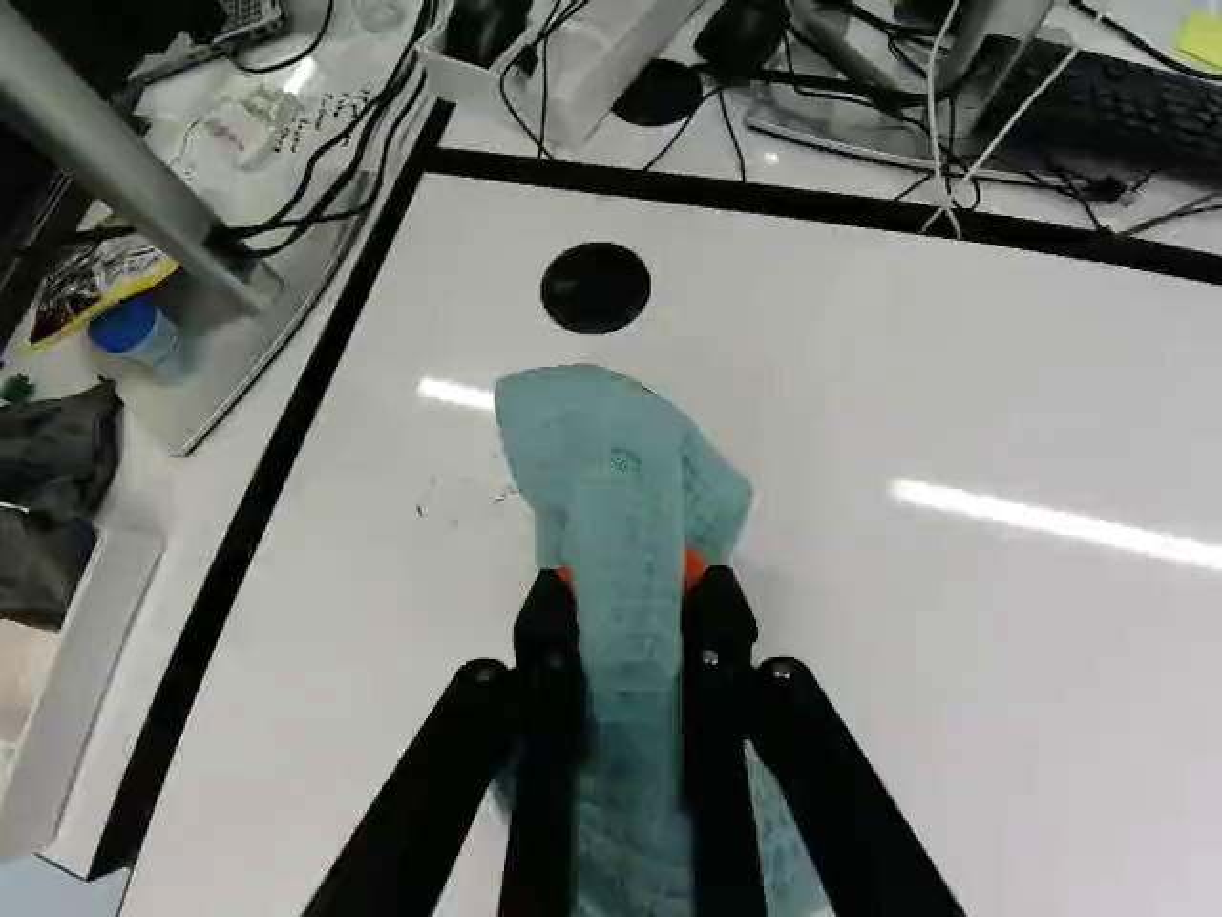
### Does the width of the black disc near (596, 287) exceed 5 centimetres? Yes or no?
yes

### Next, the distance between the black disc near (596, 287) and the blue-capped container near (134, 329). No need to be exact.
41 centimetres

